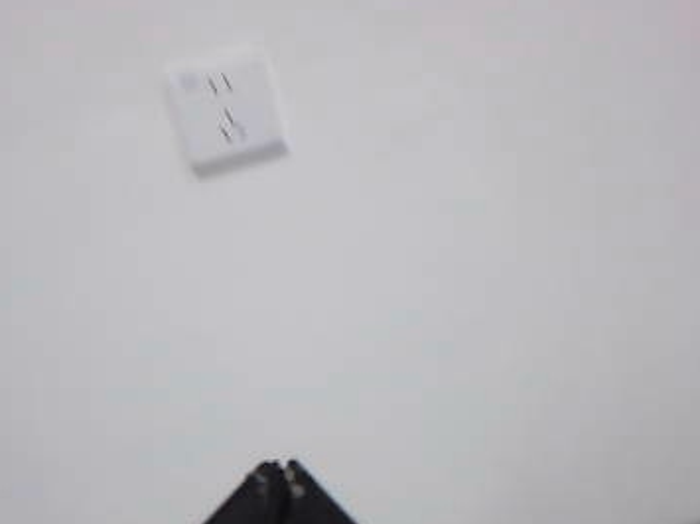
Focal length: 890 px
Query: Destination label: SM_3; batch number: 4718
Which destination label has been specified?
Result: The specified destination label is SM_3.
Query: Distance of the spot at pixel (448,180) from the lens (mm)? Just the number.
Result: 870
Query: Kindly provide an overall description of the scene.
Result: A plain, pale surface fills most of the view. A white rectangular fixture with pairs of thin dark slots, resembling an electrical outlet, appears in the upper left. Dark, pointed tips extend into view from the bottom edge.
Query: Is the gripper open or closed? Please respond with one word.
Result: Closed
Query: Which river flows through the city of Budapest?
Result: The Danube
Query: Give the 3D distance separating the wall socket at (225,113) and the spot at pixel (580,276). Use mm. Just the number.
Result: 378
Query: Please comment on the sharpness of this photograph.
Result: The photograph is soft and somewhat blurry, with little fine detail visible.
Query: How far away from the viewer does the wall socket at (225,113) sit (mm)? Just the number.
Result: 833
